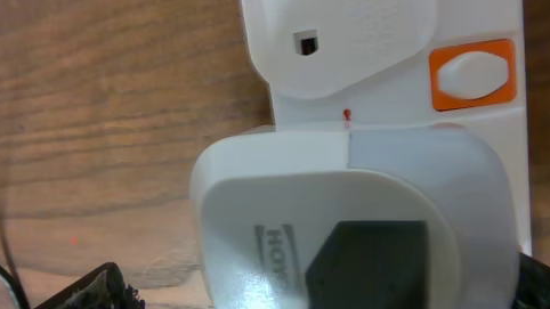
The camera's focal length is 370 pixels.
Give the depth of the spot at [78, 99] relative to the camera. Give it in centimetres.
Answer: 15.8 centimetres
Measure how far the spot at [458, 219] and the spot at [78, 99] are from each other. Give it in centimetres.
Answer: 15.2 centimetres
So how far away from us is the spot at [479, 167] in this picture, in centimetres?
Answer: 6.8 centimetres
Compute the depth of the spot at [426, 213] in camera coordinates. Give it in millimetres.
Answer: 65 millimetres
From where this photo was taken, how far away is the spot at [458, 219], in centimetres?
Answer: 6.5 centimetres
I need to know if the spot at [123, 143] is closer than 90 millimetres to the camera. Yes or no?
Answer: no
